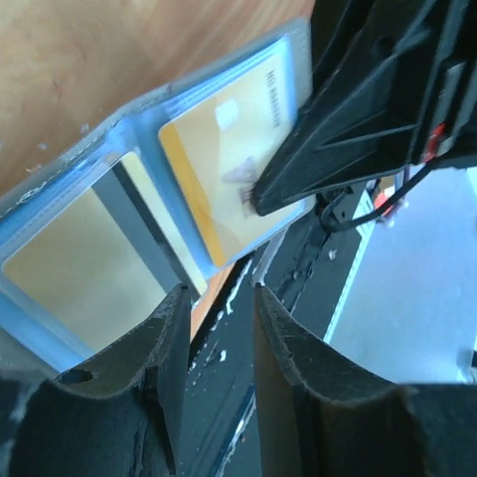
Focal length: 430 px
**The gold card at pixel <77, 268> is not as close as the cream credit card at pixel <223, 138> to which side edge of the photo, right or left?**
Right

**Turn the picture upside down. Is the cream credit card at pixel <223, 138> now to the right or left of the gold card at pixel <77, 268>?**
Left

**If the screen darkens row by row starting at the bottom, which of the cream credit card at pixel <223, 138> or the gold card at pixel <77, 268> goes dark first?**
The gold card

